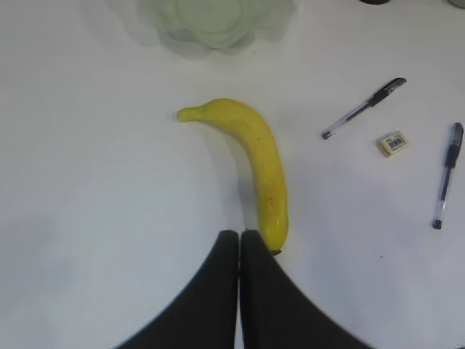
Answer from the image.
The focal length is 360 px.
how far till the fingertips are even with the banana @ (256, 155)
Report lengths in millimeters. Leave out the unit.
265
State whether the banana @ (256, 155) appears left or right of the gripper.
right
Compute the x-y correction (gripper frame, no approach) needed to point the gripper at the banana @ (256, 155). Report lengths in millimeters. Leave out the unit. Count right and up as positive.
(22, -60)
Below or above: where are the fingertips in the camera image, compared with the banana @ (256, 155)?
below
